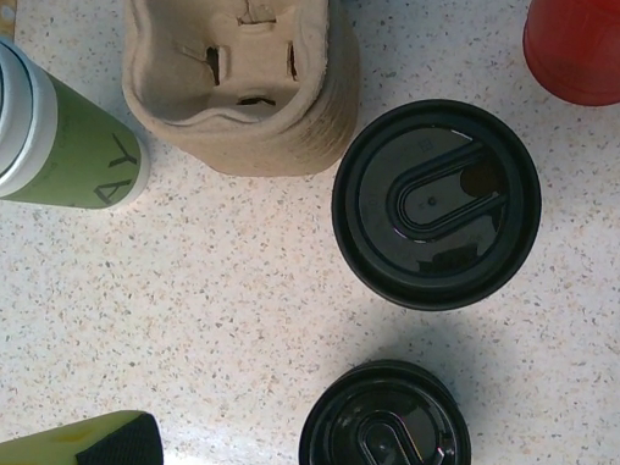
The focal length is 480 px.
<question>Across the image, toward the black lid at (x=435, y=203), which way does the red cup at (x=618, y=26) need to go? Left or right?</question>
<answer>Left.</answer>
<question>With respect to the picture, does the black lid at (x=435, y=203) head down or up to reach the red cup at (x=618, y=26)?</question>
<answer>Up.</answer>
